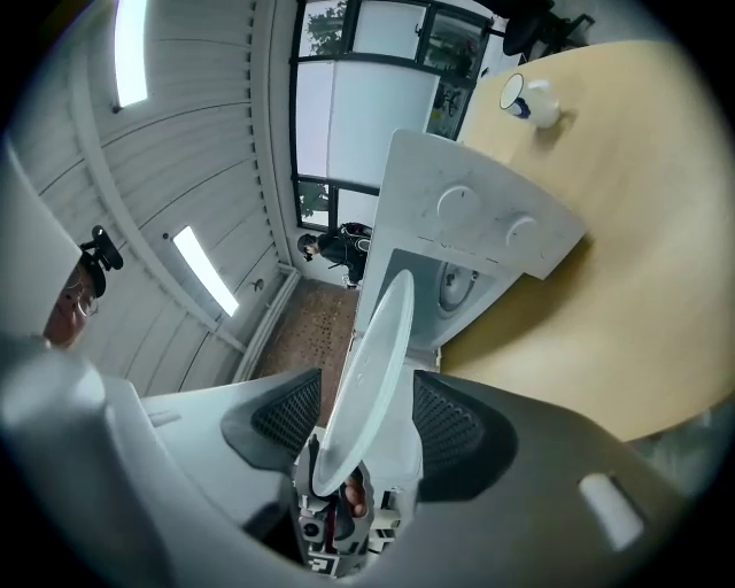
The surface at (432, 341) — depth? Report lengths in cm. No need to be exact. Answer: About 43 cm from the camera.
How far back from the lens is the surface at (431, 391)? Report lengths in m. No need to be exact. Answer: 0.07 m from the camera.
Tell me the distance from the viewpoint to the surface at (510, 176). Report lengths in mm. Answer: Roughly 123 mm.
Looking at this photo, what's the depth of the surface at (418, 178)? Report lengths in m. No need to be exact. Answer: 0.15 m or so.
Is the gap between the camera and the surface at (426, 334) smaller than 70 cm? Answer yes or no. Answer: yes
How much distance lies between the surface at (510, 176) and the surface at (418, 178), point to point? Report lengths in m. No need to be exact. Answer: Close to 0.09 m.
